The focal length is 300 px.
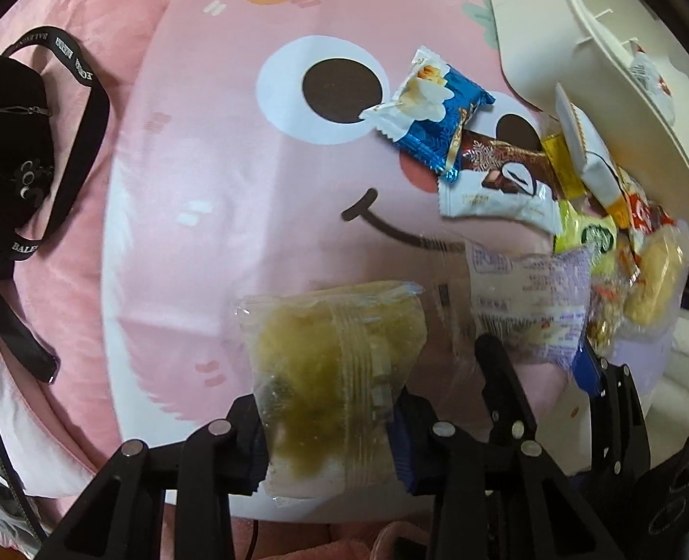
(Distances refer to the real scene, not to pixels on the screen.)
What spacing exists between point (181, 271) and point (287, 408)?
9.1cm

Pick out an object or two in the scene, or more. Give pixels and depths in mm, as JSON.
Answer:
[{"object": "yellow-green cake", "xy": [334, 381], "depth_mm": 86}]

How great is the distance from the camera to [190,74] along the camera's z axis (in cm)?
11.7

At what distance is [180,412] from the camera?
14.3 centimetres

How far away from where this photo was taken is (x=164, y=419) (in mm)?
142

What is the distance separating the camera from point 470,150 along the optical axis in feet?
0.443

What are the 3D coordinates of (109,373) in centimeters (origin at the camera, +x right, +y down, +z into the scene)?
(-14.2, 5.5, 13.3)

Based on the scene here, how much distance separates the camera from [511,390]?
0.111 meters

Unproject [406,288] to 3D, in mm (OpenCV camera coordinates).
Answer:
(22, 3, 105)

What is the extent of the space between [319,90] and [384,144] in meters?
0.043

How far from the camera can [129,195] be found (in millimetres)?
122

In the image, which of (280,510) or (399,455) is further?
(280,510)

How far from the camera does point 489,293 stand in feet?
0.395

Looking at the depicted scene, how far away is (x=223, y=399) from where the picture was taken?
14.5cm

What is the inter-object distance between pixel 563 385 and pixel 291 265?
0.228m

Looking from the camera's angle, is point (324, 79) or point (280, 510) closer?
point (324, 79)

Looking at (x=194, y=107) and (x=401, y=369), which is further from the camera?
(x=194, y=107)

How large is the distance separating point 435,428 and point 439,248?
0.319 feet
